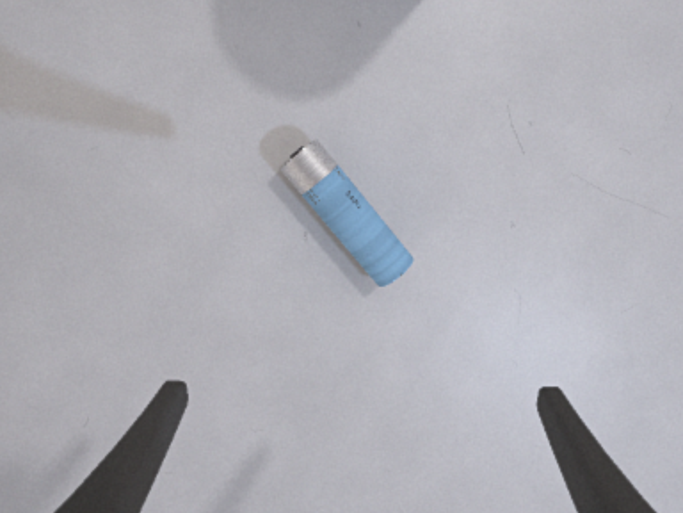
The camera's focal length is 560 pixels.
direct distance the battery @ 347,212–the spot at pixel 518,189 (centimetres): 9.1
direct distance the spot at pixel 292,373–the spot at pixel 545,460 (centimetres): 14.5
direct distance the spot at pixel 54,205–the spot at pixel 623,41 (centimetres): 27.5
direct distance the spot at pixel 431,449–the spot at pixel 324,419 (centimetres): 5.8
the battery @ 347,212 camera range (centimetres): 24.3
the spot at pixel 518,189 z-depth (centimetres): 27.3
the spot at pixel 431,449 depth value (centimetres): 28.7
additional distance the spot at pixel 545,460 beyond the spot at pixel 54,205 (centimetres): 4.8
